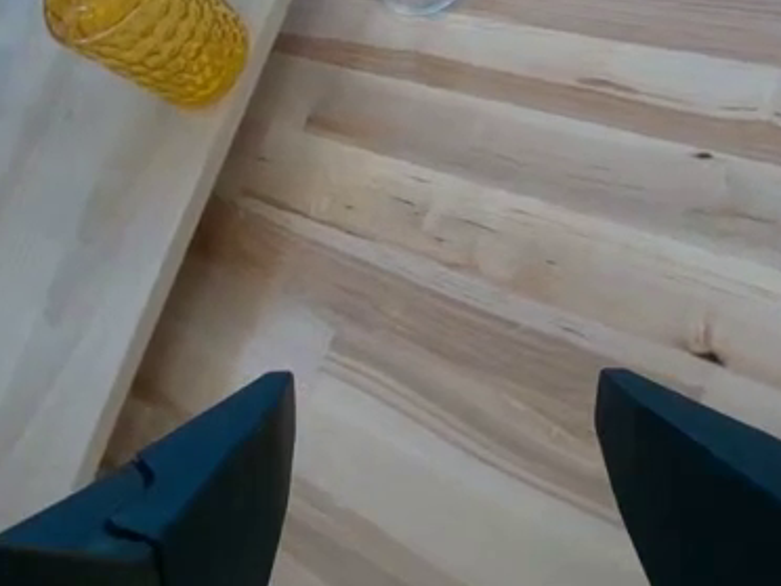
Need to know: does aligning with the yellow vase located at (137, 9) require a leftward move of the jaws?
yep
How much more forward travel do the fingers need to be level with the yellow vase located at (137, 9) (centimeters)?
~22.4 centimeters
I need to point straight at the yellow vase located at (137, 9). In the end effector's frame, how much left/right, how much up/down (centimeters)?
12.3 centimeters left; 6.4 centimeters up
